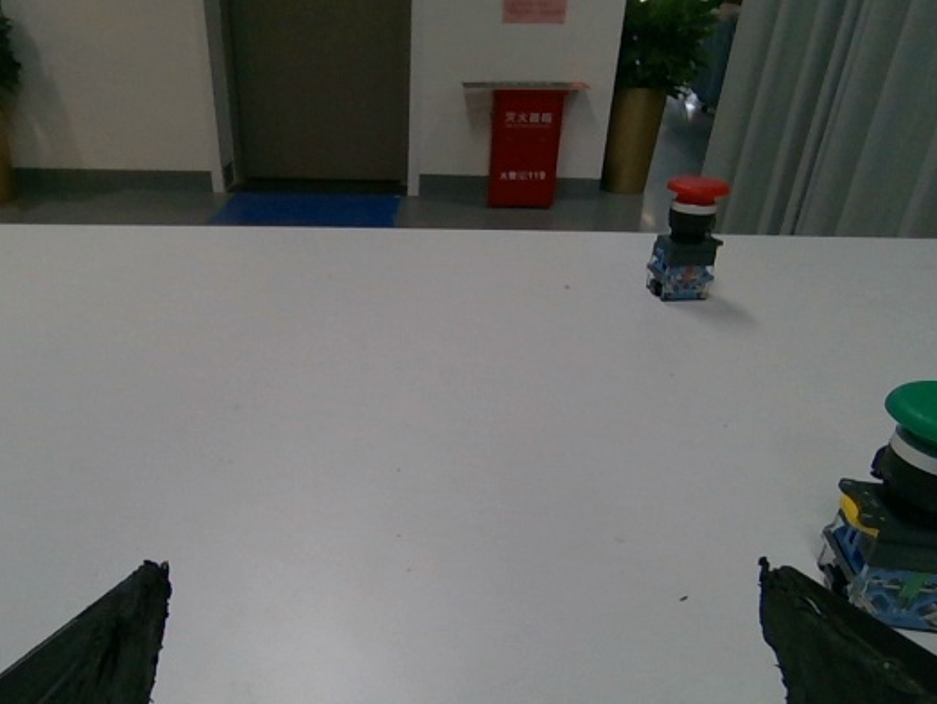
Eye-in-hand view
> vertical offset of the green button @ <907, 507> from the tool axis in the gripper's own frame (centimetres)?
Down 5.7 centimeters.
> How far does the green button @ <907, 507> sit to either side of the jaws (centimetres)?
Right 14.5 centimeters.
